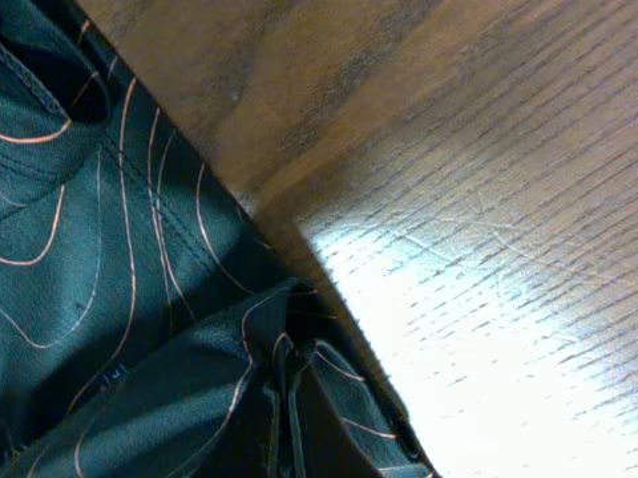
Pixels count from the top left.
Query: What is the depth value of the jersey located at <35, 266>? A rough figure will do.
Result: That's 12 centimetres.
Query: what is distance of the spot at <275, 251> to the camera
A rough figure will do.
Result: It's 12 centimetres away.
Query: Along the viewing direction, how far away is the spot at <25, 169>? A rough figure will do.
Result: About 11 centimetres from the camera.
